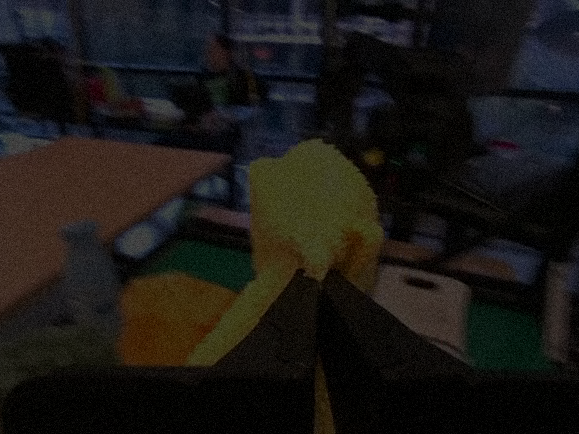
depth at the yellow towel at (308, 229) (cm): 11
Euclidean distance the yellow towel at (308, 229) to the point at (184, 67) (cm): 381
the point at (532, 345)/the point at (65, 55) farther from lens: point at (65, 55)
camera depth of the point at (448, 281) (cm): 65
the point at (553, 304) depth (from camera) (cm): 64
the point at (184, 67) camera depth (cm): 353
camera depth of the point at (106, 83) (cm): 280
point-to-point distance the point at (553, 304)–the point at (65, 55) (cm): 252
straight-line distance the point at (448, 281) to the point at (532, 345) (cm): 16
